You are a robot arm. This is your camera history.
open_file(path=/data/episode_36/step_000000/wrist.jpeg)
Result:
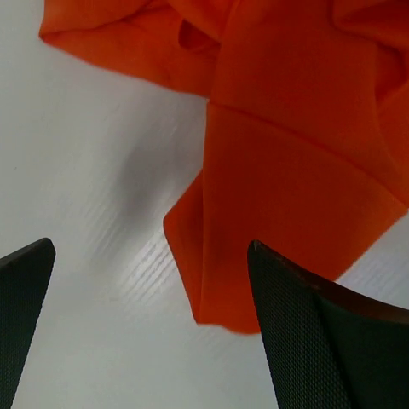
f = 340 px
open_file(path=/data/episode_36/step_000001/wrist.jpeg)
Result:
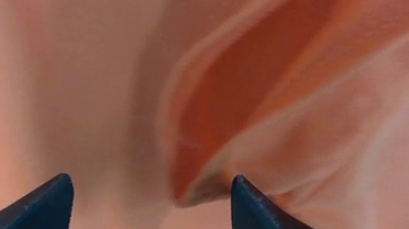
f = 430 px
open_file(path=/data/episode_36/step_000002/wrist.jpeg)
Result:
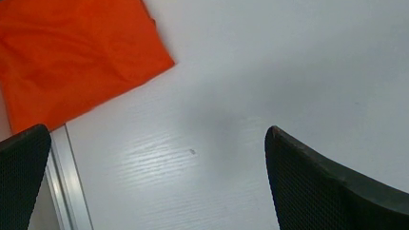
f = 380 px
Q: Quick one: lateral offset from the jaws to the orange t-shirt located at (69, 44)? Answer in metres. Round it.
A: 0.12 meters left
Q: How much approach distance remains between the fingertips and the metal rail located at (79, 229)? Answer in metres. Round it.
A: ~0.09 meters
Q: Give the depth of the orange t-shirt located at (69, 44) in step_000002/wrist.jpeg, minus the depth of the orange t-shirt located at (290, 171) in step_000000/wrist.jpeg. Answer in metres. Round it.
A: 0.33 meters
